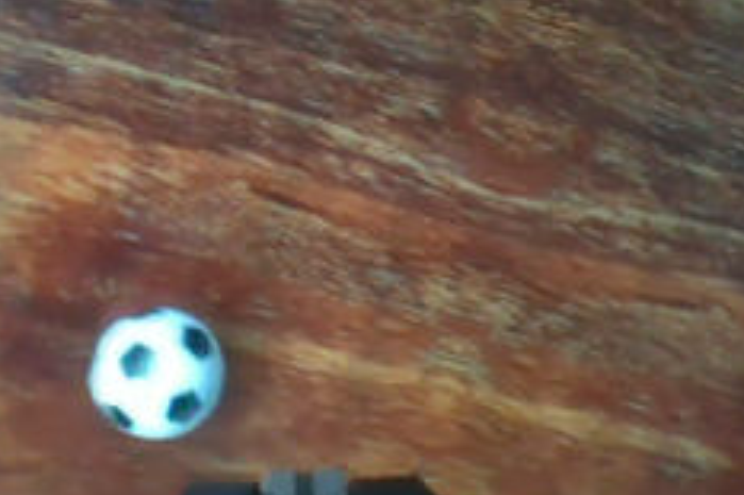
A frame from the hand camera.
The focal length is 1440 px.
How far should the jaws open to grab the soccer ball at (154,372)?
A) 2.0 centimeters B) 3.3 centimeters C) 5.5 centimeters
B
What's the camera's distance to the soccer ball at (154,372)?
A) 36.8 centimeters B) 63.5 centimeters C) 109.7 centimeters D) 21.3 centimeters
A
